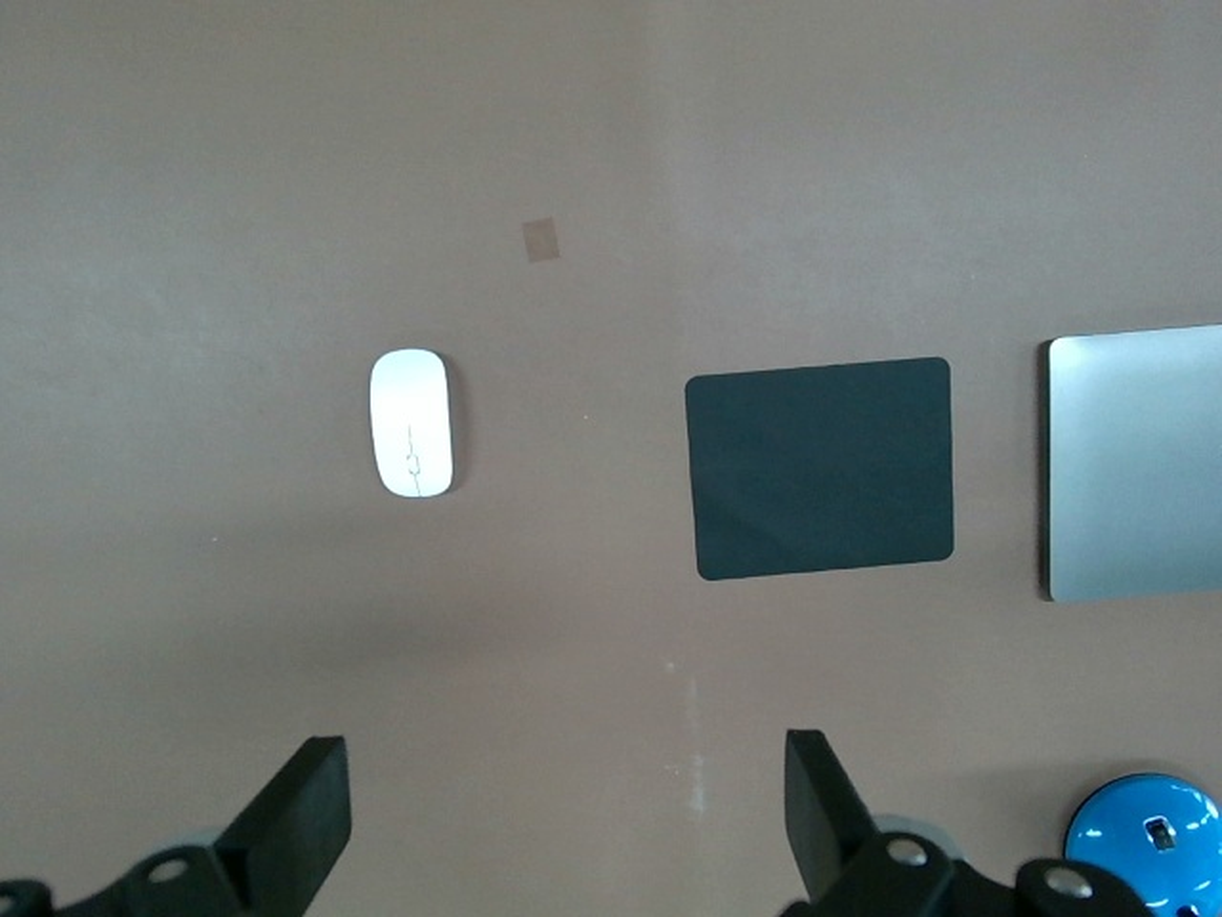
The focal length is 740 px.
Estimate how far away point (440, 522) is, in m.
0.58
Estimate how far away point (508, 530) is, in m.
0.58
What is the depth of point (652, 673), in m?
0.60
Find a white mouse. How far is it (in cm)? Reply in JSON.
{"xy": [409, 392], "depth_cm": 55.6}
